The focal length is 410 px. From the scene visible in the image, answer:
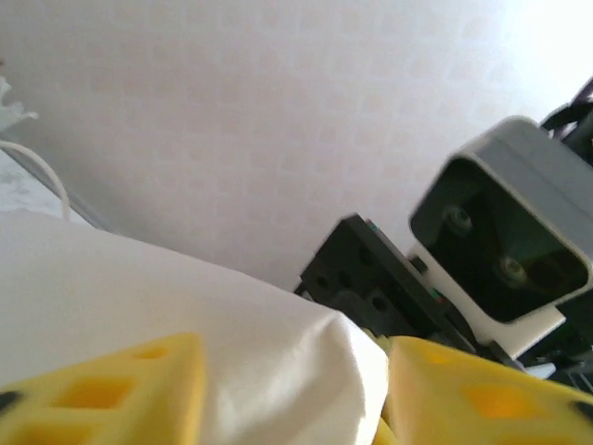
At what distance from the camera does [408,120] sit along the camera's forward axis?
566mm

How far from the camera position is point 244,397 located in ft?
0.31

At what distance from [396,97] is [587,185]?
1.609 feet

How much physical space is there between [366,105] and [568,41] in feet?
0.82

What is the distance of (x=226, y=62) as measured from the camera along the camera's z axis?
1.806ft

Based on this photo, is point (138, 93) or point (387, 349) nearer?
point (387, 349)

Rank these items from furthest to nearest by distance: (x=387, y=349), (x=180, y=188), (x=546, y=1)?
(x=180, y=188)
(x=546, y=1)
(x=387, y=349)

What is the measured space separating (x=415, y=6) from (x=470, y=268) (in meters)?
0.47

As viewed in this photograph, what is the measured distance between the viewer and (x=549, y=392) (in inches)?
2.60

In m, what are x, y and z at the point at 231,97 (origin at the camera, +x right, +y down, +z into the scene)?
(-0.093, -0.177, 0.576)

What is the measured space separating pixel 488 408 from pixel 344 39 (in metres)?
0.52

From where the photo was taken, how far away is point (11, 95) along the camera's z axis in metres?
0.62

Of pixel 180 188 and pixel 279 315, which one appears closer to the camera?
pixel 279 315

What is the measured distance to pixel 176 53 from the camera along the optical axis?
21.79 inches

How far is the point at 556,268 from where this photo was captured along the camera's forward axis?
9.3cm

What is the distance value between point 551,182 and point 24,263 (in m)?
0.13

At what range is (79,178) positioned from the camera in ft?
2.22

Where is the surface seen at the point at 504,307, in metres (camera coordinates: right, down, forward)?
(0.059, 0.024, 0.114)

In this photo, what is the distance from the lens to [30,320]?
3.57 inches

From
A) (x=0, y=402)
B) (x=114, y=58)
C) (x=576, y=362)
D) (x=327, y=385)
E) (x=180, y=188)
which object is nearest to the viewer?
(x=0, y=402)

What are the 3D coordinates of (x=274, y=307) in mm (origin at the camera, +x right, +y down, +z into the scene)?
(-5, 21, 100)

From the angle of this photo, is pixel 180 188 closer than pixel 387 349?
No

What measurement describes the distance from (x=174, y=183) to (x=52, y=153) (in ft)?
0.69
